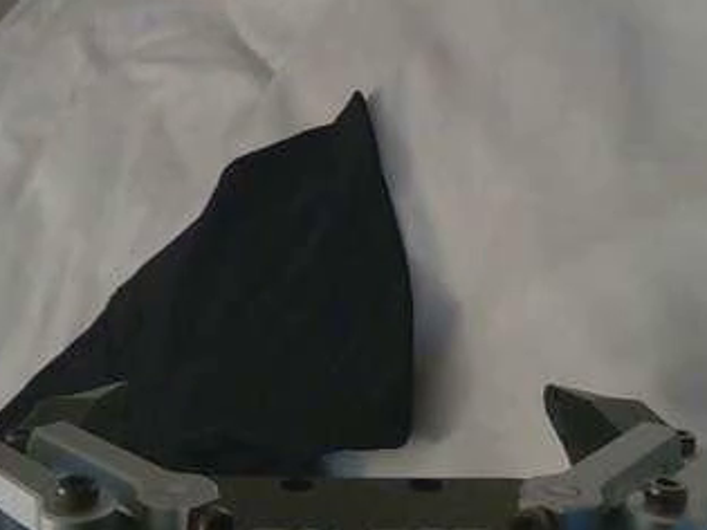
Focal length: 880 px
From where the picture was taken, pixel 649,183 is about 276 millimeters away.
Along the camera's viewing axis, pixel 418,299 is 323 millimeters out.
The estimated depth of pixel 452,373 from the camera is 296 millimeters.
